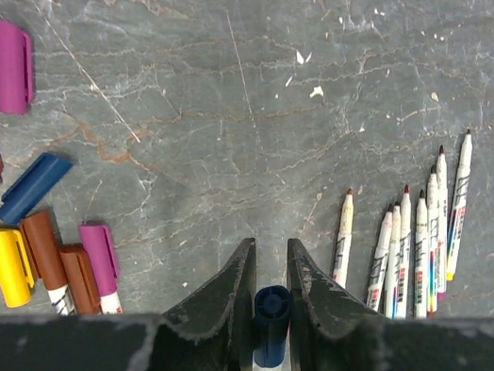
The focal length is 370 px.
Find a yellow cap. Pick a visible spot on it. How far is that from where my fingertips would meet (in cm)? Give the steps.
Where the fingertips would meet: pixel (271, 247), depth ≈ 14.9 cm
Yellow cap: pixel (4, 242), depth ≈ 18.0 cm
Ahead = object depth - fingertip depth = 18.0 - 14.9 = 3.1 cm
Right of the fingertips ≈ -13.2 cm
Down from the fingertips ≈ 0.2 cm
Distance = √(ahead² + right² + down²) = √(3.1² + (-13.2)² + 0.2²) = 13.6 cm
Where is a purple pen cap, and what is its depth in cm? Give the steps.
Pixel: (12, 44)
Edges: (10, 23), (18, 113)
Apparent size = √((18 - 10)² + (113 - 23)²) = 90 px
True size ≈ 4.1 cm
Depth = focal length × true size / apparent size = 370 × 4.1 / 90 = 16.9 cm
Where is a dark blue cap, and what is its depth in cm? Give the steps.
Pixel: (46, 171)
Edges: (1, 218), (59, 157)
Apparent size = √((59 - 1)² + (218 - 157)²) = 84 px
True size ≈ 4.1 cm
Depth = focal length × true size / apparent size = 370 × 4.1 / 84 = 18.1 cm
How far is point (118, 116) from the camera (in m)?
0.202
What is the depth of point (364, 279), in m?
0.295
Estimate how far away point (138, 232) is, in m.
0.216
